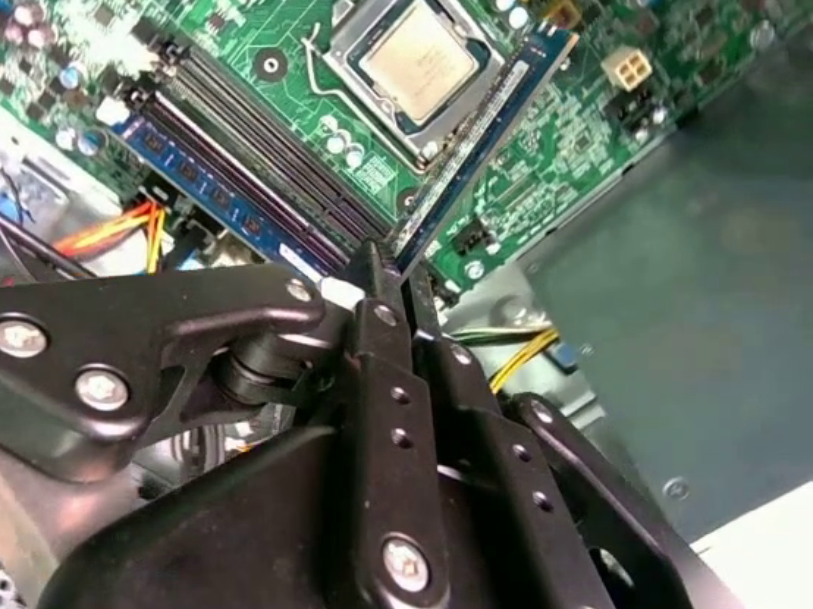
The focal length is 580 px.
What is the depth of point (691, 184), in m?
0.210
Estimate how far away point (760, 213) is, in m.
0.179
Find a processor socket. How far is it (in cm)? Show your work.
Position in the image: (410, 52)
Endpoints: (360, 98), (463, 9)
Size in pixels = sqrt((463 - 360)^2 + (98 - 9)^2) = 136 px
Real size: about 4.5 cm
Distance = focal length * real size / size in pixels = 580 * 4.5 / 136 = 19.2 cm
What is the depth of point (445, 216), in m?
0.154
